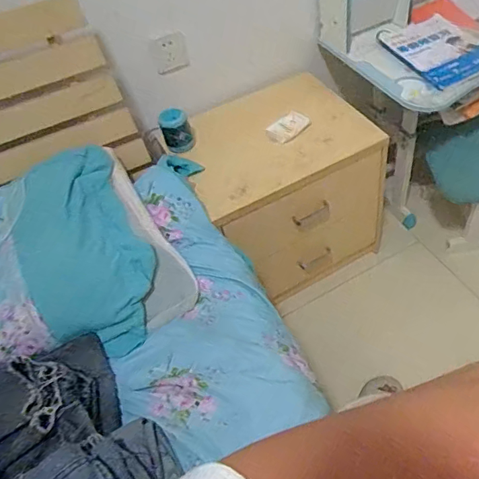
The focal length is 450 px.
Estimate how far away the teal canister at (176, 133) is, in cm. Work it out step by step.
Edge pixels: (168, 108), (184, 152)
Physical size ≈ 11.5 cm
Size in pixels = √((184 − 168)² + (152 − 108)²) = 47 px
Distance = focal length × physical size / size in pixels = 450 × 11.5 / 47 = 110.1 cm
